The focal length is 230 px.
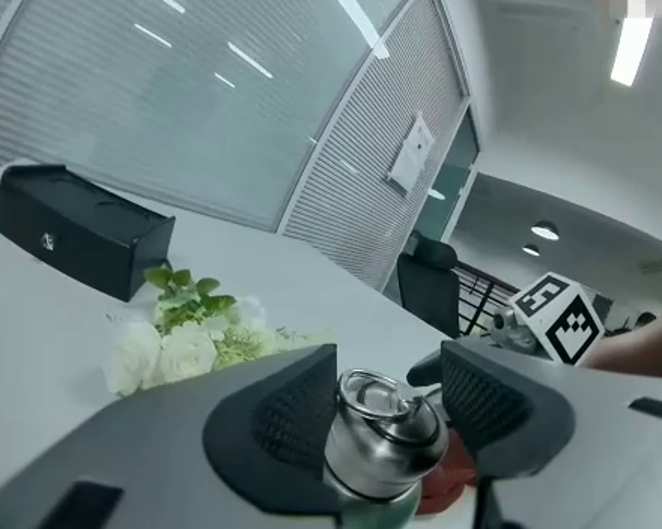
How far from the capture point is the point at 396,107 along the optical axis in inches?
40.64

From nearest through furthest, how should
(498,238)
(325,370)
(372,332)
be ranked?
1. (325,370)
2. (372,332)
3. (498,238)

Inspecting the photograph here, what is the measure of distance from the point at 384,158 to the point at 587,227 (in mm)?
3190

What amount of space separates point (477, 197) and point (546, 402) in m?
3.665

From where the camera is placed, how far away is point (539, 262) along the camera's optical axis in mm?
2293

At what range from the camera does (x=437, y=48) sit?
0.957 meters

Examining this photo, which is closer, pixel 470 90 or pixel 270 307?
pixel 270 307

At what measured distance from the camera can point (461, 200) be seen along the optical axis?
2278 millimetres

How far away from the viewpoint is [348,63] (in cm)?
74.7

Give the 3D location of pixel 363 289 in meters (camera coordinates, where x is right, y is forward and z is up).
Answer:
(0.100, 0.718, -0.080)

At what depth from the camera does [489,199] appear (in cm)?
273.8

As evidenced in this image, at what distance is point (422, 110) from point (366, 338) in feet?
4.687

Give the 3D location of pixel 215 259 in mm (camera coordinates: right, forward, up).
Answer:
(-245, 483, 7)

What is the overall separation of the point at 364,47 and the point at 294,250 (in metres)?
0.929

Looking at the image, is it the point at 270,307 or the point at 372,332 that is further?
the point at 372,332

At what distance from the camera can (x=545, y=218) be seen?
2252mm

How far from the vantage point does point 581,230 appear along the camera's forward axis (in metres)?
1.907
